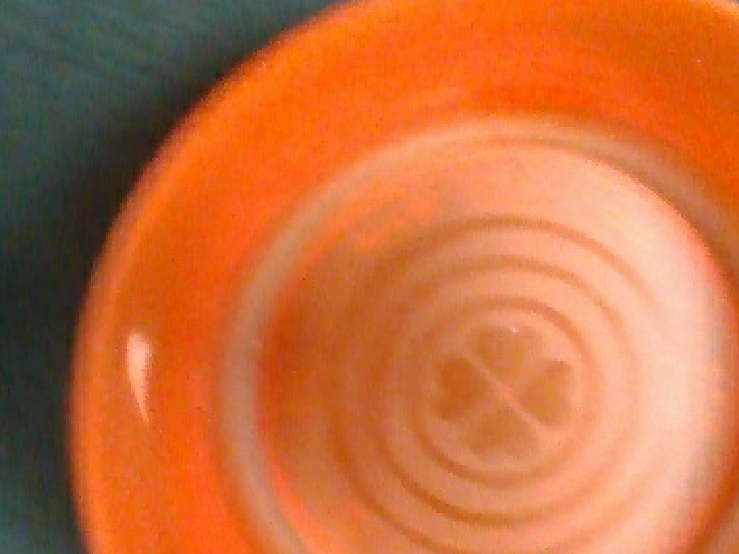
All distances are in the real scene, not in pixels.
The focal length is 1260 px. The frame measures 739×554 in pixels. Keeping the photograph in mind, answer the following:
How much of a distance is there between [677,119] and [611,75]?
0.013 meters

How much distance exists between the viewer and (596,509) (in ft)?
0.686

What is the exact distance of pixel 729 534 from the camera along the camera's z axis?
0.677 ft

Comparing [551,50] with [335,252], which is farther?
[335,252]

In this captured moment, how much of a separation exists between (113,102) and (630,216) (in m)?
0.089

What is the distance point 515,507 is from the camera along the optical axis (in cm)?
21.0

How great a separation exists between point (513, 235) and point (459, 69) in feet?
0.110

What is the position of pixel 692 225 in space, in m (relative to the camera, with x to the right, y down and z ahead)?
(0.053, -0.009, 0.209)

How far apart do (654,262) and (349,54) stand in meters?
0.067

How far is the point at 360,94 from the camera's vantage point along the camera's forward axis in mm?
187

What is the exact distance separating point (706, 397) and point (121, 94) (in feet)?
0.362

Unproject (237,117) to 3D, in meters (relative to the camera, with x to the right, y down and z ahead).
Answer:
(-0.018, -0.022, 0.171)

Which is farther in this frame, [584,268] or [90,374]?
[584,268]

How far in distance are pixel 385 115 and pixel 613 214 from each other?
43mm

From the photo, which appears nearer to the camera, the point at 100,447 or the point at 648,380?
the point at 100,447

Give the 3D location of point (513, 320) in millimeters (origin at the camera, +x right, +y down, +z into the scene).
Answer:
(24, 7, 210)

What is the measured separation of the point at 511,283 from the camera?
21.0cm

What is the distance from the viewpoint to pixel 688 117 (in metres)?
0.193

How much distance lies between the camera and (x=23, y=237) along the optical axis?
21.4cm

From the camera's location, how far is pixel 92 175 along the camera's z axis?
214 mm

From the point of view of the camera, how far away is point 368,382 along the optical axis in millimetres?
210
